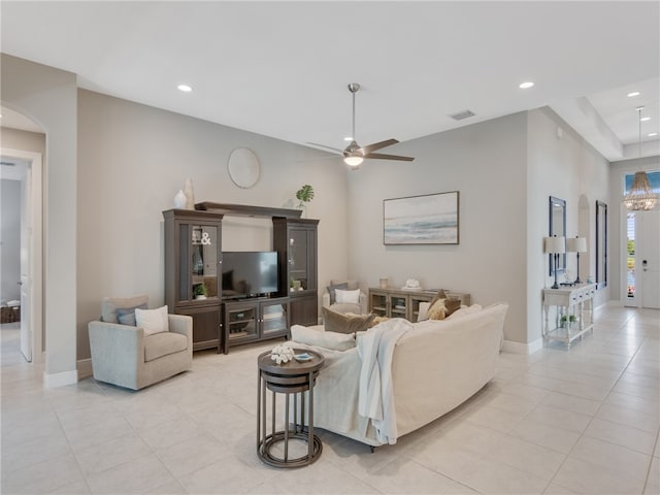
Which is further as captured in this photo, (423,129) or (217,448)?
(423,129)

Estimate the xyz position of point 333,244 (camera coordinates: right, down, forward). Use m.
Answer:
(0.07, -0.05, 7.17)

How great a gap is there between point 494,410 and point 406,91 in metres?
3.44

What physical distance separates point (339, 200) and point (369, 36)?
420 cm

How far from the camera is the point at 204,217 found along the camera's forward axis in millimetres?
4887

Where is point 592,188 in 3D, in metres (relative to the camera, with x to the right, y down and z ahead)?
(5.36, -1.21, 7.64)

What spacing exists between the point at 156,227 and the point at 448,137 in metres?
4.47

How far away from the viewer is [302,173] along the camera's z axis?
6672 millimetres

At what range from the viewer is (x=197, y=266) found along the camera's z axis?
4.89 m

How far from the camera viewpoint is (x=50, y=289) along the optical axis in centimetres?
377

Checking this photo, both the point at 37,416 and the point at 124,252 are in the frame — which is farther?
the point at 124,252

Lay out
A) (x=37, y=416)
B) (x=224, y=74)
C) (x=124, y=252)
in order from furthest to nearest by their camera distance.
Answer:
(x=124, y=252) > (x=224, y=74) > (x=37, y=416)

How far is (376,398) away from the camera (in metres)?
2.41

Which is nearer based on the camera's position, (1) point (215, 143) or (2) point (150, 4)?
(2) point (150, 4)

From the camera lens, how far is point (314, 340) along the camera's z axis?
2.93 m

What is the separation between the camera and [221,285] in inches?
200

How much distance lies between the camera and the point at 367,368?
2.47m

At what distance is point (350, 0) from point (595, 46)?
7.67ft

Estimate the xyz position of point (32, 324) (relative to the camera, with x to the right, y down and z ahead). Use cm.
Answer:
(-374, 97, 470)

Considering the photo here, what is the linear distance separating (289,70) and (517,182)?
3.35 m

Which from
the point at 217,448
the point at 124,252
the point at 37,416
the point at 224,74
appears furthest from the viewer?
the point at 124,252

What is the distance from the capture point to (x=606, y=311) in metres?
8.11

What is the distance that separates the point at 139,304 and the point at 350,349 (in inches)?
113
